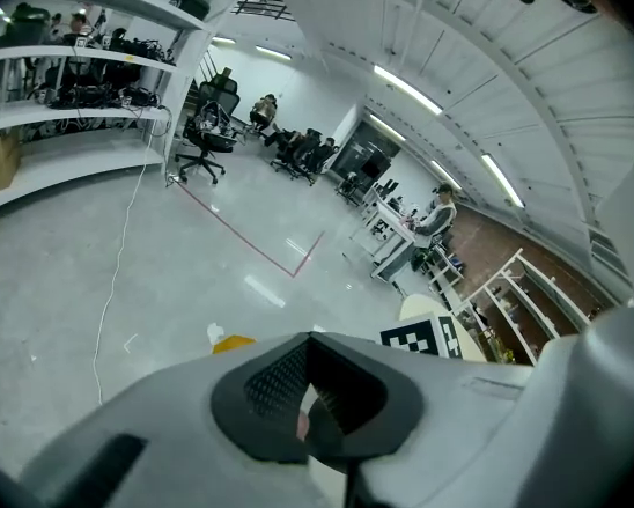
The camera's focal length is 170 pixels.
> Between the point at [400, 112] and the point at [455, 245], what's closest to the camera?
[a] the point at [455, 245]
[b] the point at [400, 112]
[b]
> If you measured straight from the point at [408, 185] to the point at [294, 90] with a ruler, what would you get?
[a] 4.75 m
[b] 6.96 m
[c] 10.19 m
[a]
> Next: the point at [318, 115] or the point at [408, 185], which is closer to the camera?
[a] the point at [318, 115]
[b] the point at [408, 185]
[a]
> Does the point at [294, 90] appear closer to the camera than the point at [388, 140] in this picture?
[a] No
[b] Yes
[b]
